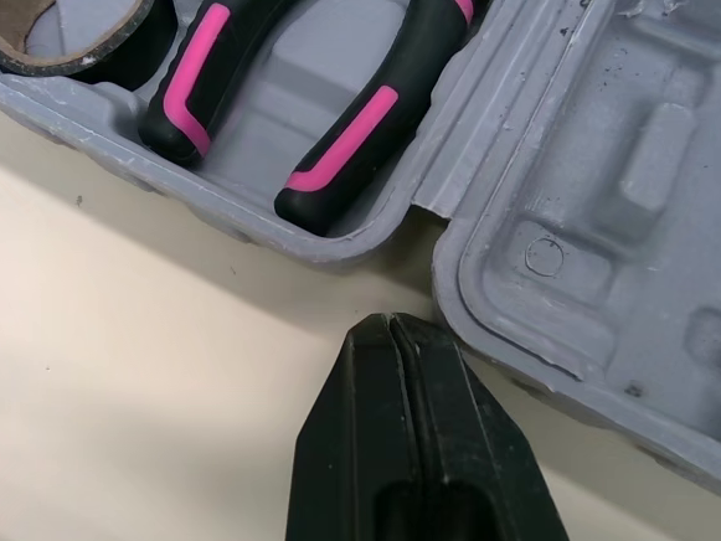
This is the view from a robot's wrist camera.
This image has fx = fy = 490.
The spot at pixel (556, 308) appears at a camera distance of 3.8 inches.
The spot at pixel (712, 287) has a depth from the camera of 4.0 inches.
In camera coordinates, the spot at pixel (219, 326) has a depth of 4.3 inches.
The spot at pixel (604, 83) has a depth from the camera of 4.4 inches.
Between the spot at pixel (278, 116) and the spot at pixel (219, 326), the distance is 1.9 inches.
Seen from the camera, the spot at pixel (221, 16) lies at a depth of 4.0 inches.
